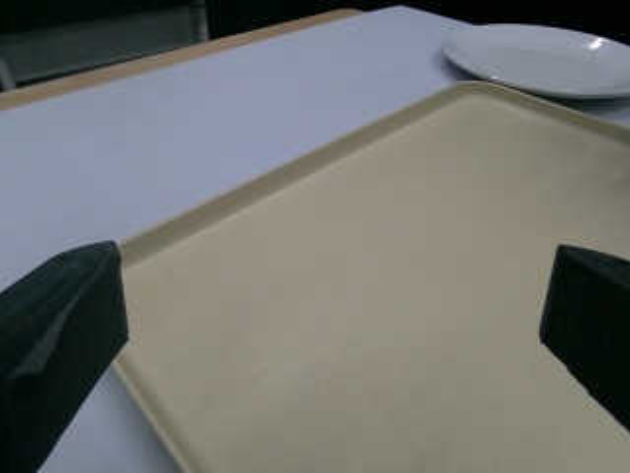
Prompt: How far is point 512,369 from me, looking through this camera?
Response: 0.192 metres, roughly.

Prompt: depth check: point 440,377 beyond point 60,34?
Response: No

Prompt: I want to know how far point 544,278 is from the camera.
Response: Estimated at 0.234 metres.

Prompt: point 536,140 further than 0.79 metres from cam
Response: No

